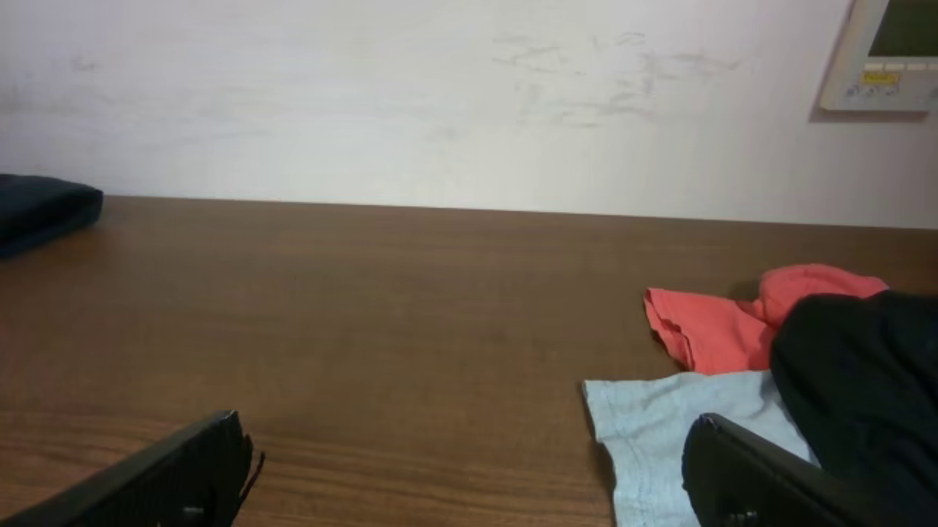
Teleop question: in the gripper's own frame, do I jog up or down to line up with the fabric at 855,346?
Down
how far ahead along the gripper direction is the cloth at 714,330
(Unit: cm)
Approx. 26cm
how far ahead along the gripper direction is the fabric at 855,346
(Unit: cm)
Approx. 20cm
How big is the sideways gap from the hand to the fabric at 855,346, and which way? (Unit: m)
0.26m right
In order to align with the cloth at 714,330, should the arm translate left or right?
Right
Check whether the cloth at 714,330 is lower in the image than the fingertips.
No
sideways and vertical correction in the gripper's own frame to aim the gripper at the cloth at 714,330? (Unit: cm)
20cm right, 14cm down
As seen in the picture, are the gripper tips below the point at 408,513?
No
